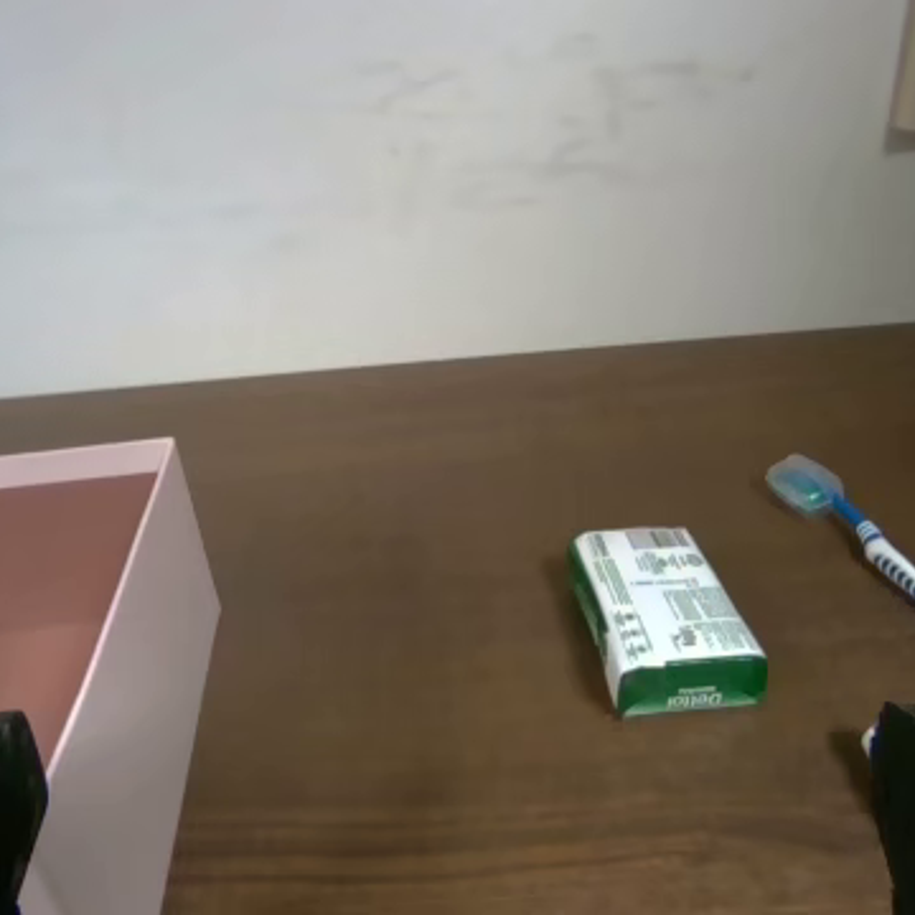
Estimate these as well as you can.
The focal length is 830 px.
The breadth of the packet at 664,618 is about 5.7 cm.
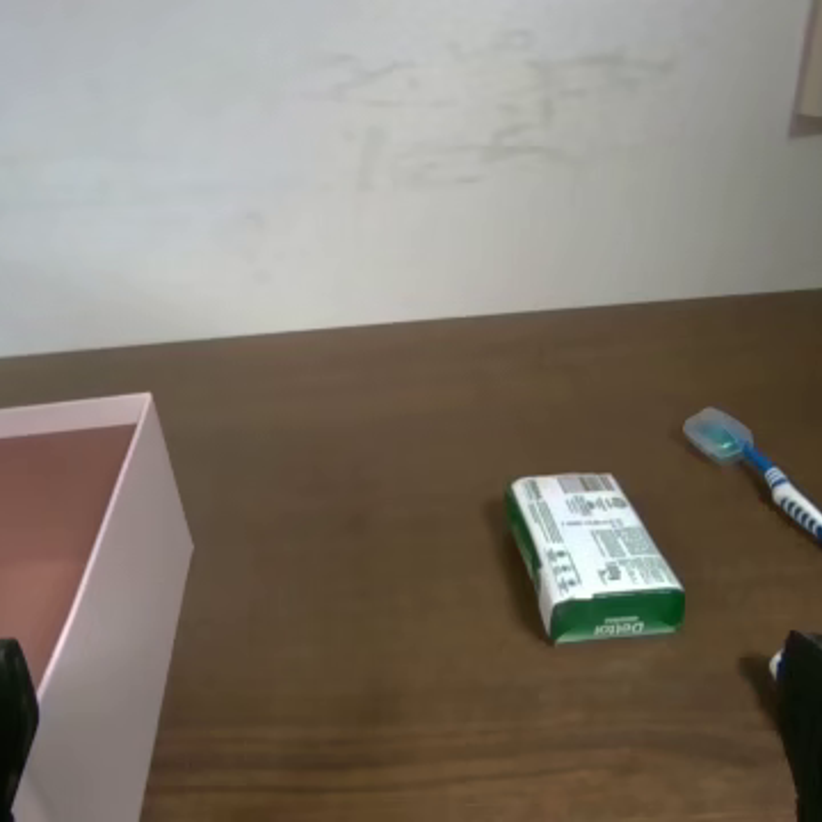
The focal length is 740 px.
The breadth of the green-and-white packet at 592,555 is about 5.7 cm.
